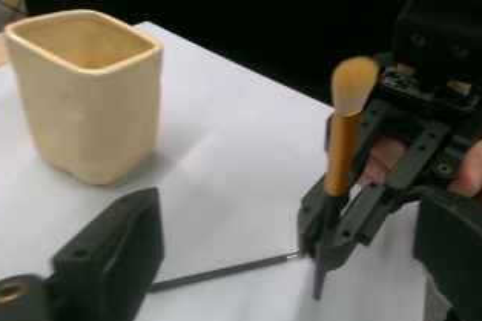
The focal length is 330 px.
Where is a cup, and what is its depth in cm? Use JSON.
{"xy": [85, 59], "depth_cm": 28.5}
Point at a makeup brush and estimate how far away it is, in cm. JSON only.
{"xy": [355, 77], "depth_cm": 8.2}
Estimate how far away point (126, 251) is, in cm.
7.1
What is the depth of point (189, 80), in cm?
44.5
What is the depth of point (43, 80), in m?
0.219
